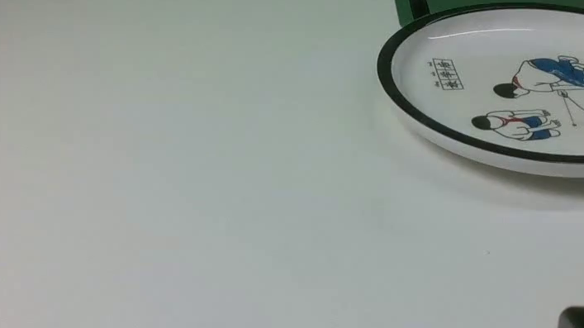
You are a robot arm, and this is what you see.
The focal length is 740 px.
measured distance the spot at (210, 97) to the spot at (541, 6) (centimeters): 22.6
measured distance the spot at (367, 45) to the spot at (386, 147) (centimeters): 12.5
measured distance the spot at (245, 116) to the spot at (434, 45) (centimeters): 13.3
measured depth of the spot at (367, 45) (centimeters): 50.2
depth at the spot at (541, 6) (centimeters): 48.7
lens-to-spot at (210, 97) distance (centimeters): 45.0
